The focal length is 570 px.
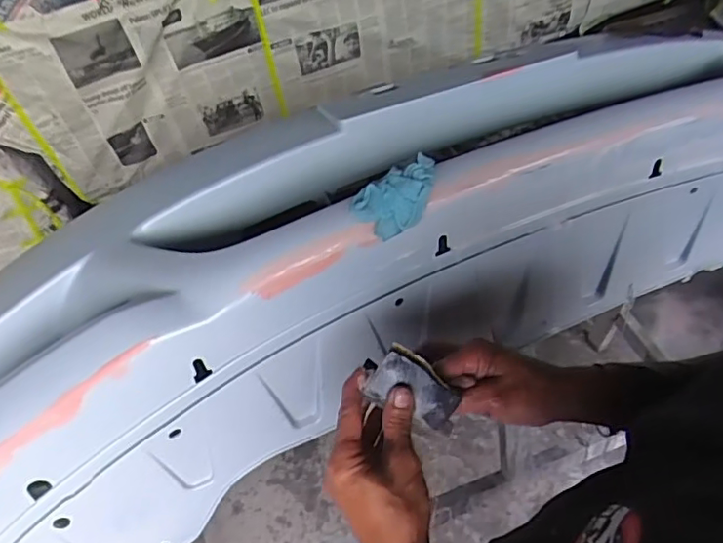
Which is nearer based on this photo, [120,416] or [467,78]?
[120,416]

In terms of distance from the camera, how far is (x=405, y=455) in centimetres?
41.9

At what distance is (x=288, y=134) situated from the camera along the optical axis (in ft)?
2.385

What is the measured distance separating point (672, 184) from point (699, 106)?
8.5 centimetres

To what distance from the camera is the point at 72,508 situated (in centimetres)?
55.4

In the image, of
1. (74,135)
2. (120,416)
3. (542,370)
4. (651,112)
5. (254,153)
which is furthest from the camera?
(74,135)

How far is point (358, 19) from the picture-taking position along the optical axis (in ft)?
4.769

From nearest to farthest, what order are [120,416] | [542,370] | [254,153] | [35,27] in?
[542,370] → [120,416] → [254,153] → [35,27]

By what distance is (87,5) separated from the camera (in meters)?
1.340

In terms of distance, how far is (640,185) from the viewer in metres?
0.622

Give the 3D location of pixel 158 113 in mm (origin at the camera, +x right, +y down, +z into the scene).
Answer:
(-551, -428, 1536)

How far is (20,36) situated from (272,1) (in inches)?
23.70

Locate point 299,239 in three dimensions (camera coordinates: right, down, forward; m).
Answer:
(-0.058, -0.030, 0.528)

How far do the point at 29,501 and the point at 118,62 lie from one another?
1.174m

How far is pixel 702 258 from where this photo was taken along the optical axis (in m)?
0.737

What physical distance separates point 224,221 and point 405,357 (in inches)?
12.88

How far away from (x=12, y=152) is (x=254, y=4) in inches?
30.65

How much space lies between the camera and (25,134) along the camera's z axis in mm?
1471

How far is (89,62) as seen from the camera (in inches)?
54.38

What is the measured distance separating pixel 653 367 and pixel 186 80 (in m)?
1.374

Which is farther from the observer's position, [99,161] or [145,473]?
[99,161]

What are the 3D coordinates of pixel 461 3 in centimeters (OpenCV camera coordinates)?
(26.3, -70.8, 149.2)

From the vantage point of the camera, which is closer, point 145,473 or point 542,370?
point 542,370
